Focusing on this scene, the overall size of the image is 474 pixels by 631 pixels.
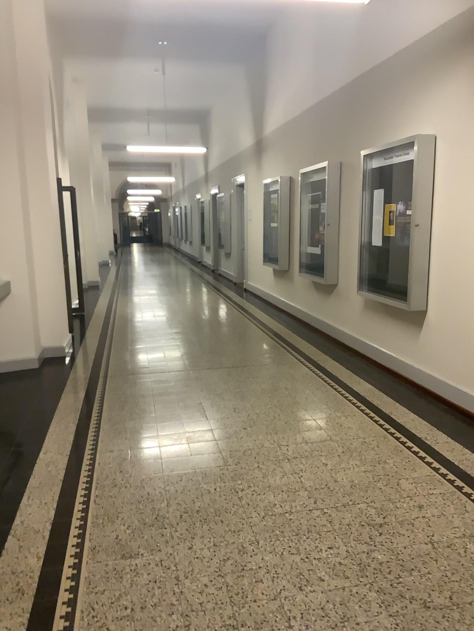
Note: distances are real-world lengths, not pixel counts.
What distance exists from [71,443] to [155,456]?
65 cm

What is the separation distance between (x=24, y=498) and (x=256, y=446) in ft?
4.84

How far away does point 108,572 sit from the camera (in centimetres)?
232

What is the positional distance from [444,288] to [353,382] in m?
1.18

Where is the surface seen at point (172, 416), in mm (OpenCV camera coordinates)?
(-496, 849, 4137)

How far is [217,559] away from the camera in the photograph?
94.2 inches

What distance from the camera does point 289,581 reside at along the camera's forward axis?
2.25 meters

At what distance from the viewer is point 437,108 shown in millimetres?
4270

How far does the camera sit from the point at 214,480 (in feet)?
10.2

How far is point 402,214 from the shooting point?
15.9 ft

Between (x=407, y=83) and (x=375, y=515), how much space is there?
3.66m

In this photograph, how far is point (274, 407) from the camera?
434 centimetres

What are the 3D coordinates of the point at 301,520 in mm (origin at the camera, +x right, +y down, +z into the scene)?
(334, 1085, 2699)

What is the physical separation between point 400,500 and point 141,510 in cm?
140

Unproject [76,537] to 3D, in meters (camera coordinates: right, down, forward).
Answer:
(-0.78, 1.12, 2.58)

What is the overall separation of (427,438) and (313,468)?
93 cm

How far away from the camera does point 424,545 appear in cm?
249

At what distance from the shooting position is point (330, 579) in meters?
2.27
